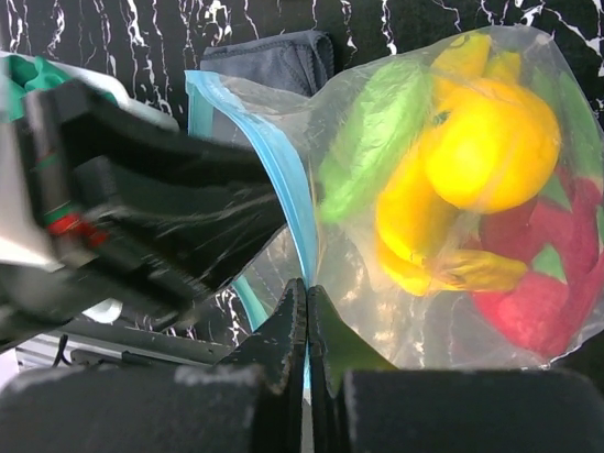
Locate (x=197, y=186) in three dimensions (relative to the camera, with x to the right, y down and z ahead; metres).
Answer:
(-0.046, -0.018, 0.193)

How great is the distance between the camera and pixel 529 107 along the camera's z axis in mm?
240

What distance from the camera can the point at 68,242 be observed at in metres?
0.140

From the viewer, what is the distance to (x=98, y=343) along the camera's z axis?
2.240 ft

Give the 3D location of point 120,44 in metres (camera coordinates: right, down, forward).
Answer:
(-0.229, -0.230, 0.549)

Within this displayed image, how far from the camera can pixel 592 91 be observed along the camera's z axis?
0.983 ft

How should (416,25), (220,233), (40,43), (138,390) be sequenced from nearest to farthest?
(138,390), (220,233), (416,25), (40,43)

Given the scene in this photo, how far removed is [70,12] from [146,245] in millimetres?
579

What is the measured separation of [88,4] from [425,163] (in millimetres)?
542

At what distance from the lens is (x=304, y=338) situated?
0.310 feet

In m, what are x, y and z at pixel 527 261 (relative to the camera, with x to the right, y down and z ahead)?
(0.133, 0.020, 0.248)

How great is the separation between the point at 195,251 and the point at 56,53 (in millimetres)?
582

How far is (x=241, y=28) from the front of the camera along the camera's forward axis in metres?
0.449

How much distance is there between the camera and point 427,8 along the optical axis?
350mm

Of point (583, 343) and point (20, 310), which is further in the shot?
point (583, 343)

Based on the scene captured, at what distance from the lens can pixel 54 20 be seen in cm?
61.2

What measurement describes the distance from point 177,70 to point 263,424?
524 mm

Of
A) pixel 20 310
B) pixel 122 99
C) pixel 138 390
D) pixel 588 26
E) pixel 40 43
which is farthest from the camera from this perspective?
pixel 40 43

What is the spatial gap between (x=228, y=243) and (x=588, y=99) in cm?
27.6

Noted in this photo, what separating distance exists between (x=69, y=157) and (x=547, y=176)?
23.7 cm

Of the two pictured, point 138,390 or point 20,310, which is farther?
point 20,310

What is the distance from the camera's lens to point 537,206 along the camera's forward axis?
0.248m

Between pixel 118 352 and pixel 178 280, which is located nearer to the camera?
pixel 178 280
